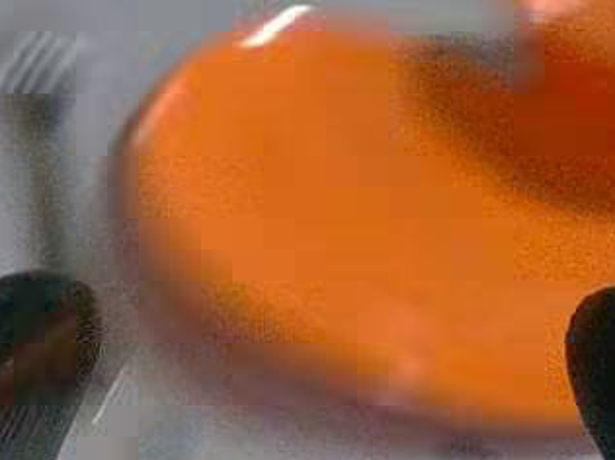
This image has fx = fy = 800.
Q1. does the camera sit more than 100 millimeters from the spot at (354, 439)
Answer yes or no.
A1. yes

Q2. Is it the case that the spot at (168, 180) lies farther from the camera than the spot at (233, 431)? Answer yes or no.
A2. yes

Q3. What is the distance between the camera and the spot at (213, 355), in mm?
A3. 206

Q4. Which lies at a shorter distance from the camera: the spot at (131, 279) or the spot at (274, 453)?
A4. spot at (274, 453)

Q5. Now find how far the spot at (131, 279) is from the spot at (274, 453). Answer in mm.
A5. 65

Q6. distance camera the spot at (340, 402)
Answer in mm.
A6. 205

